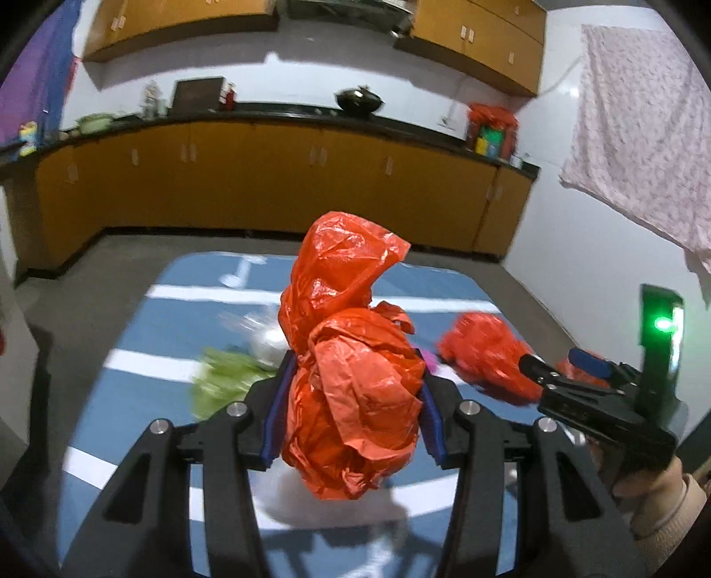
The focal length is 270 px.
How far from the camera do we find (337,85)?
1529mm

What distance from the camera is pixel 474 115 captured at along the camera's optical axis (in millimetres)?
1661

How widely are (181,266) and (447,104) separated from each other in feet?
7.185

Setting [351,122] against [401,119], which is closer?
[351,122]

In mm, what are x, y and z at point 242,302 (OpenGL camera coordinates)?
(-144, -14, -331)

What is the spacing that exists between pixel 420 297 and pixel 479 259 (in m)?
1.802

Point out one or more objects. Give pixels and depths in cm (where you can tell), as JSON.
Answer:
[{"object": "patterned cloth", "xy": [639, 146]}, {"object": "crumpled red plastic bag", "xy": [351, 373], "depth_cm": 8.3}, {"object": "blue striped table", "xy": [177, 320], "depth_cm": 27.7}]

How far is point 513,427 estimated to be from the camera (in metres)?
0.066

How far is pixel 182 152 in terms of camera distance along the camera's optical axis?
1164 mm

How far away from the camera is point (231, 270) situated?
38.6 cm

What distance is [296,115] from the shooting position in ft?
3.959

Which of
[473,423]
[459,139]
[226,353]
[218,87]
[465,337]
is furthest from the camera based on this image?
[459,139]

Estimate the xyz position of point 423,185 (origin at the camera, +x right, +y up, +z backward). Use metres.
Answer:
(0.411, 0.639, -1.536)

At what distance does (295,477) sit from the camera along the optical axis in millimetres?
169

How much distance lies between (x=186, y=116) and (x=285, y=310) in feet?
5.275

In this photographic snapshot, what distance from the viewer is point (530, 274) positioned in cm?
168.1

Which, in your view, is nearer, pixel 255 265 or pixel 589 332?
pixel 255 265

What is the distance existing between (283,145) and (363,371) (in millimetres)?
1495
